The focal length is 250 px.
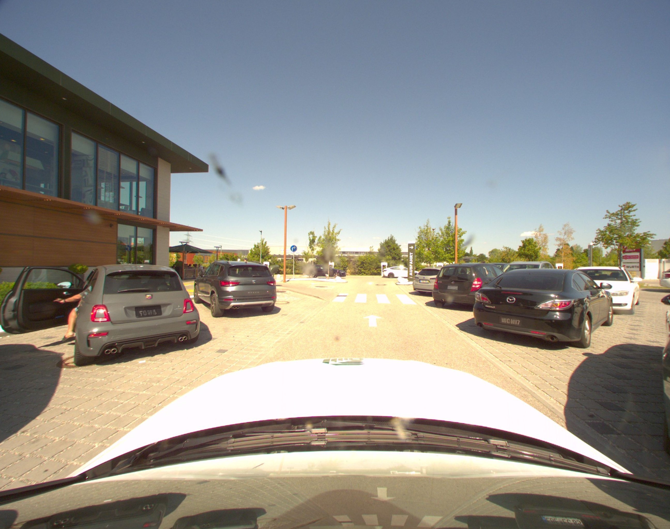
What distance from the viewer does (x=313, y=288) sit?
51.1 feet

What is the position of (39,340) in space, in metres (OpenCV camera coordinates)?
(-5.62, 1.44, 4.69)

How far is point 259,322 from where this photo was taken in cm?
669

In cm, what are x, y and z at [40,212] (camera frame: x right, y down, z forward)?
(-1356, -224, 1136)

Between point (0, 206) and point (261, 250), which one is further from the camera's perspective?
point (261, 250)

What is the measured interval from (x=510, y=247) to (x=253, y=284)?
60288 mm

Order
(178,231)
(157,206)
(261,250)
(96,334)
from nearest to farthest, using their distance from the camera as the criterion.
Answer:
(96,334), (157,206), (178,231), (261,250)

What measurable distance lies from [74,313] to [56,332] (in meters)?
1.16

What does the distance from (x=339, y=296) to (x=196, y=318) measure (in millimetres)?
8433

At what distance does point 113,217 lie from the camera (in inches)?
567

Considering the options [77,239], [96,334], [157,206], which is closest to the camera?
[96,334]

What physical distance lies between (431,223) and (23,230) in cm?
2337

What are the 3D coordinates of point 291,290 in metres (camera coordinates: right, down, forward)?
(-2.66, 1.54, 13.94)

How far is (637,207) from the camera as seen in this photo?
18852 mm

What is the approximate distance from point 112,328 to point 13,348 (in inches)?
93.4

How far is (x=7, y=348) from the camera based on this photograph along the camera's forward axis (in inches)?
165

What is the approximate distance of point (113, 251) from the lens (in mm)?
14578

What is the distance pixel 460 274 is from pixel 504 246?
54864 millimetres

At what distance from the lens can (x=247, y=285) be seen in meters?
7.26

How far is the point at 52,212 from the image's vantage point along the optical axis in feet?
38.7

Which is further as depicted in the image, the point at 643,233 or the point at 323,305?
the point at 643,233

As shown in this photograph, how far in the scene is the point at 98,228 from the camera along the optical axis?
1379 cm

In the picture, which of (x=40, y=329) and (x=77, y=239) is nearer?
(x=40, y=329)
